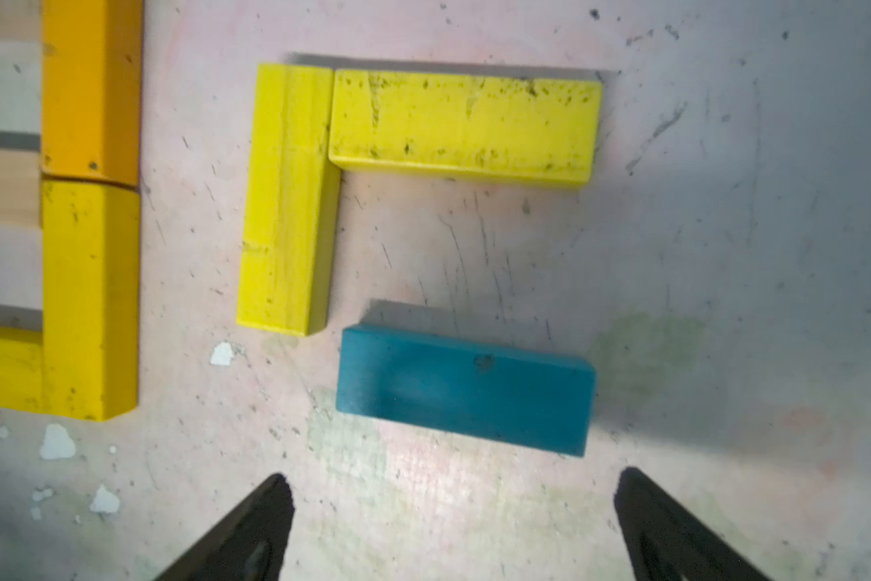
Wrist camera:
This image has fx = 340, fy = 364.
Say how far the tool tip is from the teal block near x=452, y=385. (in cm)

about 3.1 cm

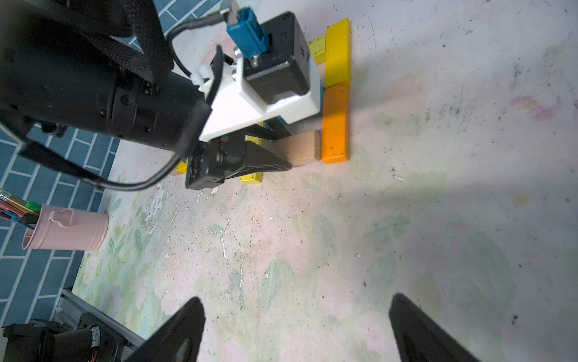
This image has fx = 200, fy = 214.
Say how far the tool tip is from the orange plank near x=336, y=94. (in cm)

about 21.6 cm

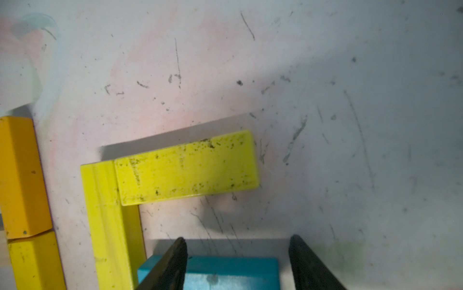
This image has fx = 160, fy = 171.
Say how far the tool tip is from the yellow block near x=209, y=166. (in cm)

about 4.4 cm

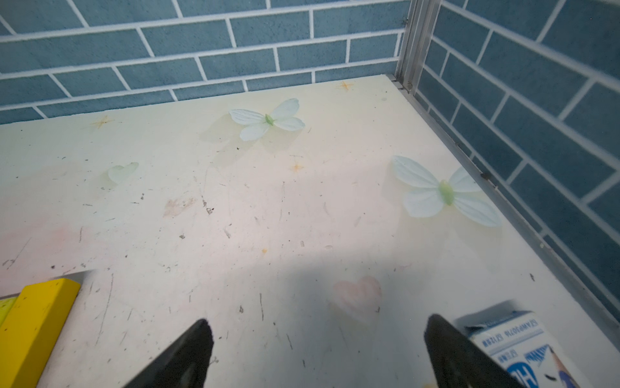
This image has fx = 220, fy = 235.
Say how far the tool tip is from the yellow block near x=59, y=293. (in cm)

about 20.5 cm

